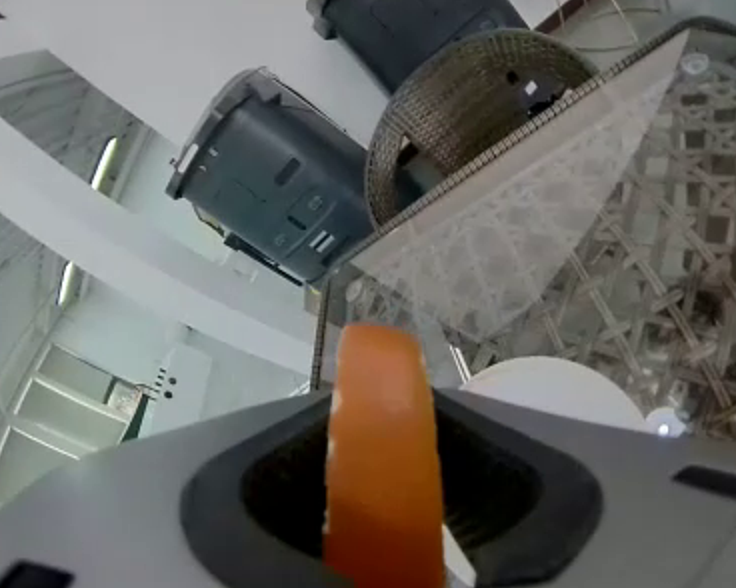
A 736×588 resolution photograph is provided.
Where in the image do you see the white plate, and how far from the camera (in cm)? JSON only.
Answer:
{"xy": [573, 389], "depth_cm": 16.6}

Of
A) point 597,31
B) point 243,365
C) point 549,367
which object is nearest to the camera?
point 549,367

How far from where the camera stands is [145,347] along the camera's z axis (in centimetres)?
537.4

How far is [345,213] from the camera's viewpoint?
114.9cm

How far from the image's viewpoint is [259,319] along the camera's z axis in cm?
136.2

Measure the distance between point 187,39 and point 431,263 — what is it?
185.0 centimetres

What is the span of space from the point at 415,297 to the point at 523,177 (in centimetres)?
18.0

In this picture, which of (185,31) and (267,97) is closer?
(267,97)

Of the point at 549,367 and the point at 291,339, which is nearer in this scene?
the point at 549,367

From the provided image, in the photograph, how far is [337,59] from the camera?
52.51 inches

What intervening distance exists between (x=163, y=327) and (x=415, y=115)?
6.278 meters

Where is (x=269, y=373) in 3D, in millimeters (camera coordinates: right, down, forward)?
(-922, 755, 2778)

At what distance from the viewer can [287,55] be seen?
1.286 meters

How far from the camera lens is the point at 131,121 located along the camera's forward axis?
121.16 inches

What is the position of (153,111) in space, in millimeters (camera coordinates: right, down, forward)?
(-1296, -1036, 1363)

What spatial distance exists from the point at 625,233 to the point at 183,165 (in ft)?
3.768

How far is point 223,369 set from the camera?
366.3 centimetres

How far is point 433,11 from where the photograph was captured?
2.315ft
